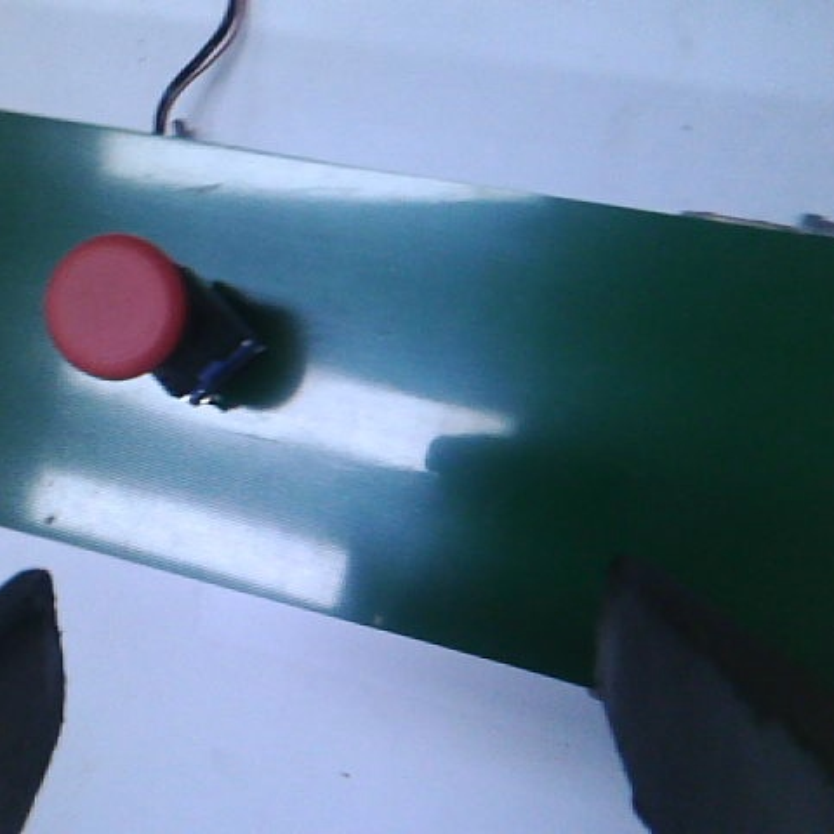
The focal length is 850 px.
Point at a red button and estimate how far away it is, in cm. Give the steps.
Pixel: (117, 304)
Opposite edges: (66, 257), (166, 357)
Size in the image = √((166 − 66)² + (357 − 257)²) = 141 px
Real size ≈ 3.6 cm
Distance from the camera = focal length × real size ÷ size in the image = 850 × 3.6 ÷ 141 = 21.7 cm
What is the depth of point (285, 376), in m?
0.28
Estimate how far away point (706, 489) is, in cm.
25.8
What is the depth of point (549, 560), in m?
0.27
